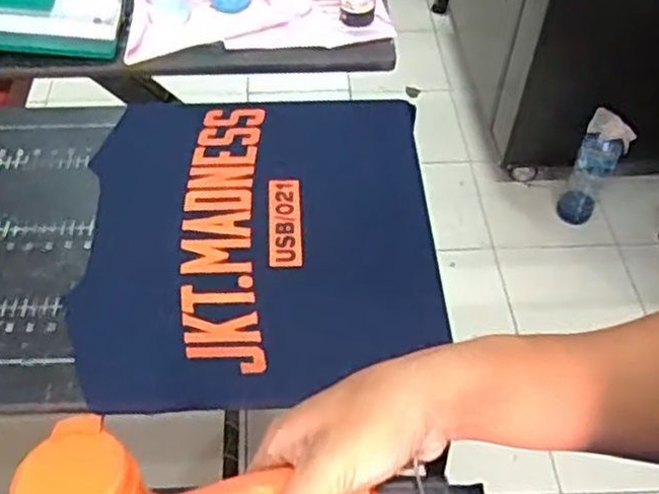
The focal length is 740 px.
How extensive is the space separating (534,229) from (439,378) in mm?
1687

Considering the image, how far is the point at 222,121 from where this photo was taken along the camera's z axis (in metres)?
0.898

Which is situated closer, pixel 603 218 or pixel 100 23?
pixel 100 23

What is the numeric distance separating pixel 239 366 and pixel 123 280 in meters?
0.156

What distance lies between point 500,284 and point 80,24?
1.301m

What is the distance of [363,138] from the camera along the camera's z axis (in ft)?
2.951

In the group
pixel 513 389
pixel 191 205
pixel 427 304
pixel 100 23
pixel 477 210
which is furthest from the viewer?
pixel 477 210

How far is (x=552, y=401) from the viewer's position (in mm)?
411

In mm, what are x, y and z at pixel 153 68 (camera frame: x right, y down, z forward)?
(-235, -238, 968)

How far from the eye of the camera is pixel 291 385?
681 millimetres

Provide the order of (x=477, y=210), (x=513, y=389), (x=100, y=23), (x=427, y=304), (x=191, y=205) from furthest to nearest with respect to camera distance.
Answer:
1. (x=477, y=210)
2. (x=100, y=23)
3. (x=191, y=205)
4. (x=427, y=304)
5. (x=513, y=389)

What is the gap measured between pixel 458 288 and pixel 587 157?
0.448 m

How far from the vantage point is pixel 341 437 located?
370mm

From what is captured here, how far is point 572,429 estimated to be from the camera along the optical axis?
422 millimetres

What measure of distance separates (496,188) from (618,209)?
0.318m

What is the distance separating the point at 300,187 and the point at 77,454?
494 millimetres

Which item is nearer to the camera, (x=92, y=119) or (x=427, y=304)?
(x=427, y=304)

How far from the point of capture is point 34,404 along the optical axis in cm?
65.9

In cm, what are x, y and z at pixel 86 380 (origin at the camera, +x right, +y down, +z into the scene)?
(-22.4, 12.3, 67.3)

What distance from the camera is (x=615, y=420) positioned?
42.2 cm

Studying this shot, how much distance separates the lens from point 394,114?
0.928 metres

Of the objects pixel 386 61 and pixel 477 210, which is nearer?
pixel 386 61

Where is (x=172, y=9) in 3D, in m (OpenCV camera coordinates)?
(-0.223, -0.337, 1.029)
